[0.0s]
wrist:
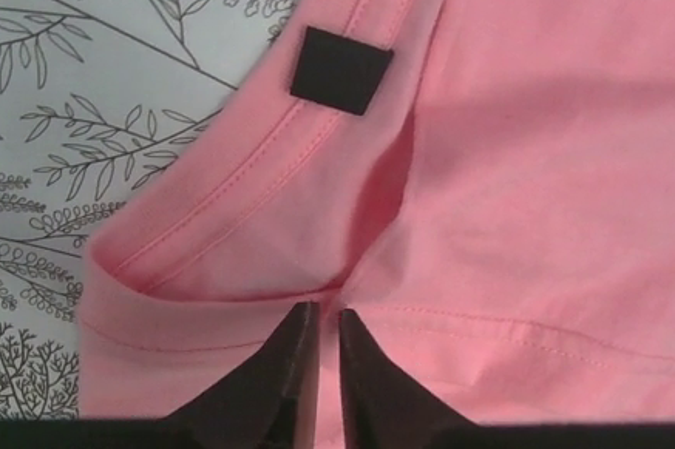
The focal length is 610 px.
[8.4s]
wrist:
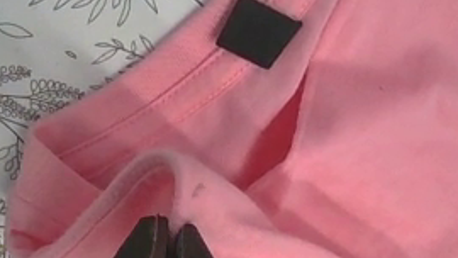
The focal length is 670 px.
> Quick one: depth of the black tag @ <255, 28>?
about 18.4 cm
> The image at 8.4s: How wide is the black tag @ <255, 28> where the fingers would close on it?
about 1.9 cm
